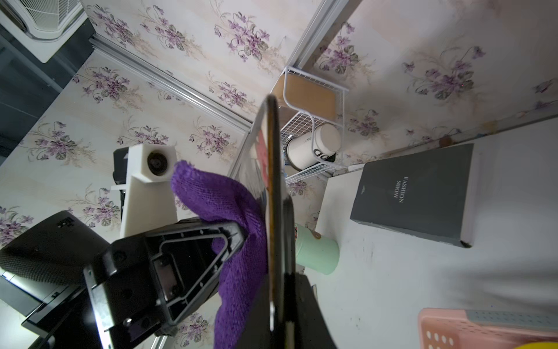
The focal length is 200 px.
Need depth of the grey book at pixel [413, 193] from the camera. Approximately 42.9 cm.
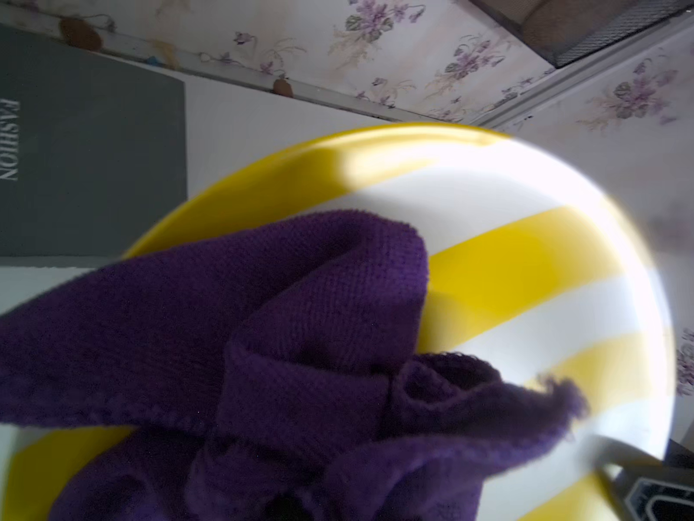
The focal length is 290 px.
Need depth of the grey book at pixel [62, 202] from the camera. Approximately 24.1 cm.
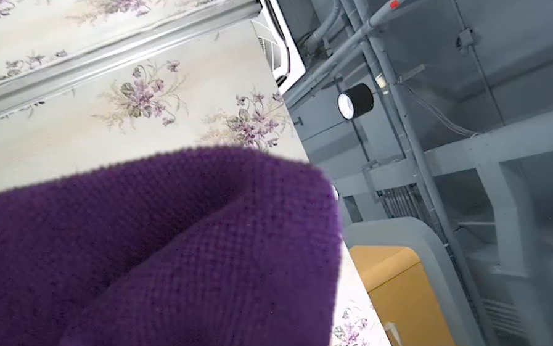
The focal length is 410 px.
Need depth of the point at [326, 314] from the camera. Approximately 6.8 cm.
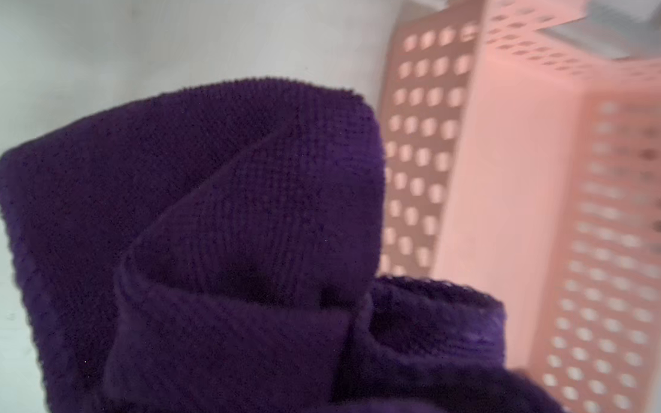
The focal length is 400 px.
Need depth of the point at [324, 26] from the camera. Approximately 23.0 cm.
